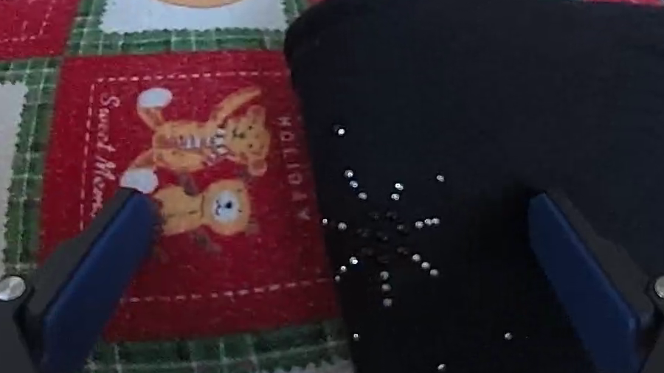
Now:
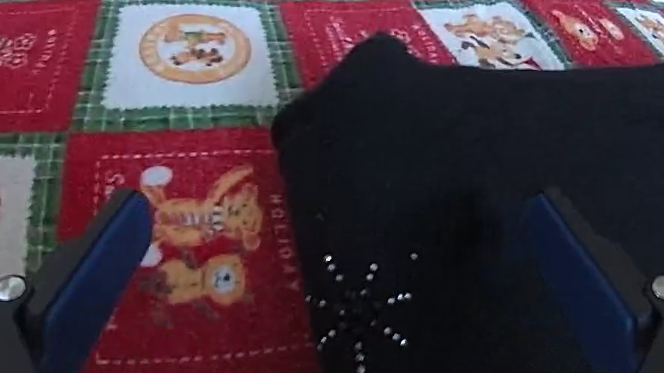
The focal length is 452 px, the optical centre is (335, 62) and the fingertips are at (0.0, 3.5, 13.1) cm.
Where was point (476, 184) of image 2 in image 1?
[497, 110]
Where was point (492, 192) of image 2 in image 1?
[512, 120]
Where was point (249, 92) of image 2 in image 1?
[255, 16]
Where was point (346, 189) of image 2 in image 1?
[363, 105]
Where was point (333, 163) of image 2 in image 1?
[348, 79]
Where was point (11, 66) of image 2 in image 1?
out of view
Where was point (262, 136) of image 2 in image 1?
[270, 58]
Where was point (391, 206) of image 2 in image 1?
[412, 124]
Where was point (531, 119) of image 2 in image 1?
[554, 49]
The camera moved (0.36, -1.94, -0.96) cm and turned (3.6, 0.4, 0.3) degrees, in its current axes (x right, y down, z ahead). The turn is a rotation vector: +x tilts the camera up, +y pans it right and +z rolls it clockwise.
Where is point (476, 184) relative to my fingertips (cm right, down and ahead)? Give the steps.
Match in image 1: (497, 110)
Lens distortion: too large to triangulate
Estimated depth ≈ 14.2 cm
Right of the camera ≈ 4.7 cm
Down from the camera ≈ 4.1 cm
Offset = (right, down, depth) − fingertips = (4.7, 4.1, 14.2) − (0.0, 3.5, 13.1) = (4.7, 0.6, 1.1) cm
Between the fingers? maybe
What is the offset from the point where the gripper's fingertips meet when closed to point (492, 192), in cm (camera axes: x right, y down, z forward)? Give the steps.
Match in image 1: (512, 120)
Lens distortion: too large to triangulate
Estimated depth ≈ 14.0 cm
Right of the camera ≈ 5.2 cm
Down from the camera ≈ 4.3 cm
Offset = (right, down, depth) − fingertips = (5.2, 4.3, 14.0) − (0.0, 3.5, 13.1) = (5.2, 0.8, 0.9) cm
Between the fingers? no
